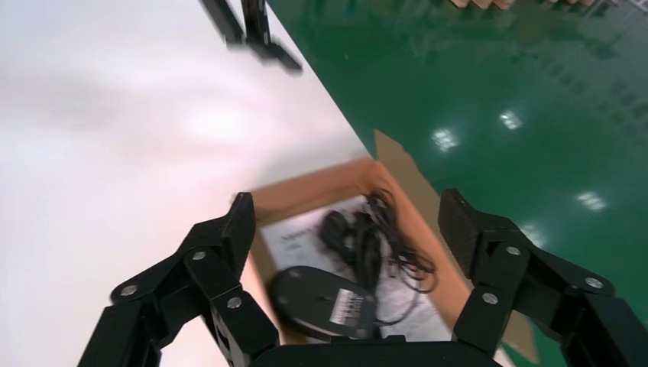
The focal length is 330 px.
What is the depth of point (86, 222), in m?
0.304
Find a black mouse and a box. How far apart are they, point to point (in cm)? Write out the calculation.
Black mouse: at (325, 305), depth: about 29.6 cm
Box: at (305, 191), depth: about 36.9 cm
Difference in the image plane: about 10.3 cm
Depth difference = 36.9 - 29.6 = 7.3 cm
Distance = sqrt(difference in the image plane^2 + depth difference^2) = sqrt(10.3^2 + 7.3^2) = 12.6 cm
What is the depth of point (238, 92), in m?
0.460
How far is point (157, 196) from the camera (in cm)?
33.9
